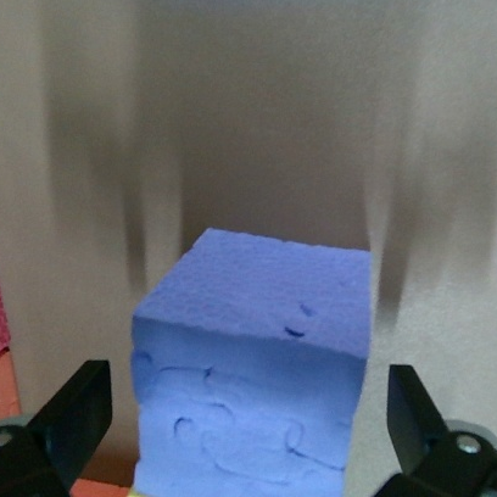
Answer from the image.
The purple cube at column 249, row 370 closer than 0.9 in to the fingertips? No.
